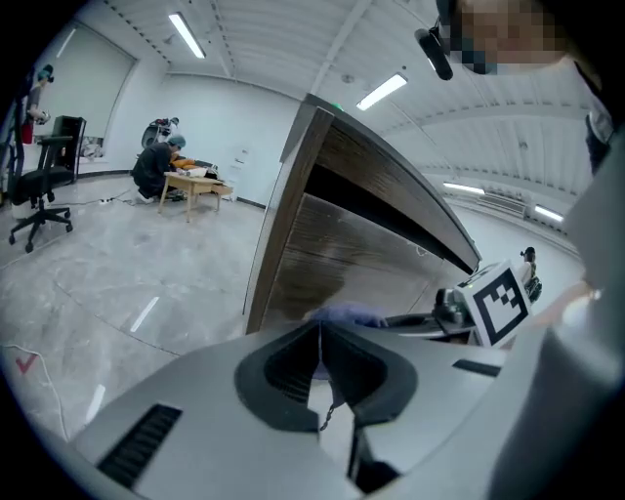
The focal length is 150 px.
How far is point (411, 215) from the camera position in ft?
0.635

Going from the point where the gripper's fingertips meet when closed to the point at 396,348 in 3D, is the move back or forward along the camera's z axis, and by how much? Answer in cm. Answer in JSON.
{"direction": "back", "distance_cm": 5.2}

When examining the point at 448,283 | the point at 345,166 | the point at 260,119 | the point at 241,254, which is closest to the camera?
the point at 345,166

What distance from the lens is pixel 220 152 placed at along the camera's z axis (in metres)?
2.595

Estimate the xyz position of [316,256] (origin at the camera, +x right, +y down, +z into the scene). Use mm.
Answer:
(2, 7, 176)

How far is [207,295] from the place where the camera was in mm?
702

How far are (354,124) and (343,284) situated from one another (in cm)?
20.1

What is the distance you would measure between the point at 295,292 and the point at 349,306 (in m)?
0.071

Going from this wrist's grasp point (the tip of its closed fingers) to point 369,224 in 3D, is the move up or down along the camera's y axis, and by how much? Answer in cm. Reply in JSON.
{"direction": "up", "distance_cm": 8.6}

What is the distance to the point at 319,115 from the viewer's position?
0.111m

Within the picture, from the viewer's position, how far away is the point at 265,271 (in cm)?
16.4

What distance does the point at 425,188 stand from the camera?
18.2 centimetres

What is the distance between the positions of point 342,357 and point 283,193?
5.50 inches

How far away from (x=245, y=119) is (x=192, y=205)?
2316 mm

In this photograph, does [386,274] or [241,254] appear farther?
[241,254]

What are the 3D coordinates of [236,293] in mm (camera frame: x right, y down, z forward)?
(-475, 262, 817)

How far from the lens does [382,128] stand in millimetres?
2775

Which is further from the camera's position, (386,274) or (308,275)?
(386,274)

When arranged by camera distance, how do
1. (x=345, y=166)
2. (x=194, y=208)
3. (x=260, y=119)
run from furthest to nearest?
(x=260, y=119) → (x=194, y=208) → (x=345, y=166)

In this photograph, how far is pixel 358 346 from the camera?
6.6 centimetres

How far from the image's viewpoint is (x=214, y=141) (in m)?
2.445

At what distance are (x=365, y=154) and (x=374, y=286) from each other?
19.8cm

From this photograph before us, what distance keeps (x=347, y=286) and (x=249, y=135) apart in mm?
3854

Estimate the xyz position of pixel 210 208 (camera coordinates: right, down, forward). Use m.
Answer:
(-1.660, -0.663, 2.016)

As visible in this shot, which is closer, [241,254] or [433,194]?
[433,194]

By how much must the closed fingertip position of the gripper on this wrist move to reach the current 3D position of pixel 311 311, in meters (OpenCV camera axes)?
(-0.014, 0.040, 0.106)

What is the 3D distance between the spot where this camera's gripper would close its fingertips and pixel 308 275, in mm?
79
